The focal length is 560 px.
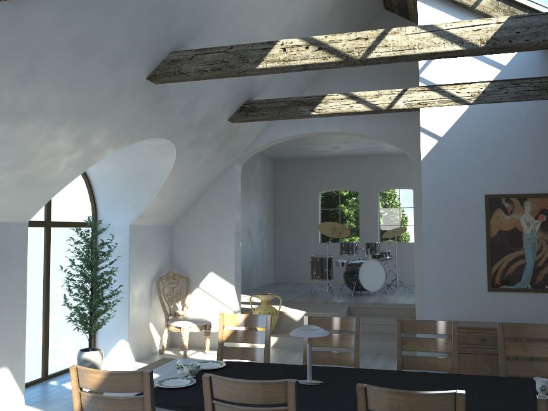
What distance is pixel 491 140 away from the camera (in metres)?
6.09

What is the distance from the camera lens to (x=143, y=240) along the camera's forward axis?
7806mm

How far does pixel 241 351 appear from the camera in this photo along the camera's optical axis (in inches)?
187

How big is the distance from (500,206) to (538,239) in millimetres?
510

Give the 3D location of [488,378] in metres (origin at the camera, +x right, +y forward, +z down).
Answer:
(1.37, 3.58, 1.11)

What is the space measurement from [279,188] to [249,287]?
2.79m

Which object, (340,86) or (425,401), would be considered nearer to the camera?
(425,401)

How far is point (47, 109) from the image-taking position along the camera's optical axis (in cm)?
456

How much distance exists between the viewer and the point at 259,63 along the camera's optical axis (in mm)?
4838

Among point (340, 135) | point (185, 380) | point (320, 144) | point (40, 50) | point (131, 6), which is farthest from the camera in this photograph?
point (320, 144)

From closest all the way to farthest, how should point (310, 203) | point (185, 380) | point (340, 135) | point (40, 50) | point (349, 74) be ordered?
1. point (185, 380)
2. point (40, 50)
3. point (349, 74)
4. point (340, 135)
5. point (310, 203)

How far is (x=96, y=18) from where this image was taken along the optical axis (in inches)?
163

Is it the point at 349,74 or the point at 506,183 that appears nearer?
the point at 506,183

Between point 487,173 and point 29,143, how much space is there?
15.0 feet

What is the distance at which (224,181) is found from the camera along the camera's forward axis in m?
8.38

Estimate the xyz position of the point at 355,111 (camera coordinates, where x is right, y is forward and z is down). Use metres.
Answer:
(0.96, 6.57, -1.10)

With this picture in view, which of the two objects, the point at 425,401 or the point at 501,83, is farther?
the point at 501,83

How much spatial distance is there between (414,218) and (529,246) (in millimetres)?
1819

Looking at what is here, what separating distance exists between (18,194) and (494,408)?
4314 mm

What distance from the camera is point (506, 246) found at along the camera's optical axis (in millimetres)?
5998

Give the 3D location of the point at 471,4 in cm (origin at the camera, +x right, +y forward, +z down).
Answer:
(217, 611, -221)

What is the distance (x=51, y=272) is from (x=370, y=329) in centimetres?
465

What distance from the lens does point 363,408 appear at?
8.22 feet
